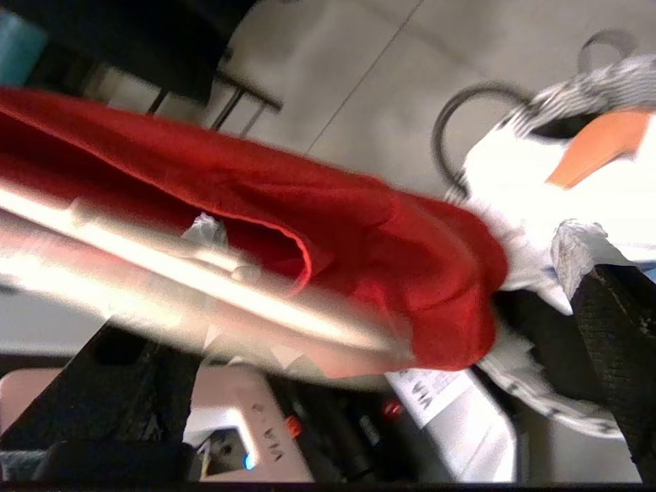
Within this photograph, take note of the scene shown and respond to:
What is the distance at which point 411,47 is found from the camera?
40.44 inches

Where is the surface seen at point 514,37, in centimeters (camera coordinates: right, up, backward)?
(37.5, 41.9, -86.3)

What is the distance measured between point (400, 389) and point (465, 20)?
799 mm

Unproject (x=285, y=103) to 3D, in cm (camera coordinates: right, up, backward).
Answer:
(-12.1, 40.8, -127.8)

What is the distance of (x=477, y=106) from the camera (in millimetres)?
880

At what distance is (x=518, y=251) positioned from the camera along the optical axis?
44.1cm

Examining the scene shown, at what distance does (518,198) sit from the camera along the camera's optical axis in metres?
0.459

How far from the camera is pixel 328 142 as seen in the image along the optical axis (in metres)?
1.124

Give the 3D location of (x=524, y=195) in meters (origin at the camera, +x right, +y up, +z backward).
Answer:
(0.209, 0.054, -0.457)

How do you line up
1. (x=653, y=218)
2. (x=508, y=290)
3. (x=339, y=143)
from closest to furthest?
1. (x=653, y=218)
2. (x=508, y=290)
3. (x=339, y=143)

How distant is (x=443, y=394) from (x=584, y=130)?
1.135 ft

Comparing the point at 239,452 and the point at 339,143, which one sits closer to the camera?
the point at 239,452

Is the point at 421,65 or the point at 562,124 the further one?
the point at 421,65

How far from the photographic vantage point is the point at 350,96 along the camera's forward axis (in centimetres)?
111.4

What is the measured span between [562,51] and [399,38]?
15.60 inches

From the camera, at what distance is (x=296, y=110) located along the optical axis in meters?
1.238

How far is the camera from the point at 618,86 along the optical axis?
1.428 ft

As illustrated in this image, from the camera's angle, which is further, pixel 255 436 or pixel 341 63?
pixel 341 63

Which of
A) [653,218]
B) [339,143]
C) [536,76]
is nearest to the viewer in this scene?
[653,218]

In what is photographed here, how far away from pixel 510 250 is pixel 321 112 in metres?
0.830

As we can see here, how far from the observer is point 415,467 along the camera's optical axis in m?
0.552

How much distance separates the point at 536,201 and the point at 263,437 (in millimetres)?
362

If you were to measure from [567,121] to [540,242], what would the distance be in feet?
0.526
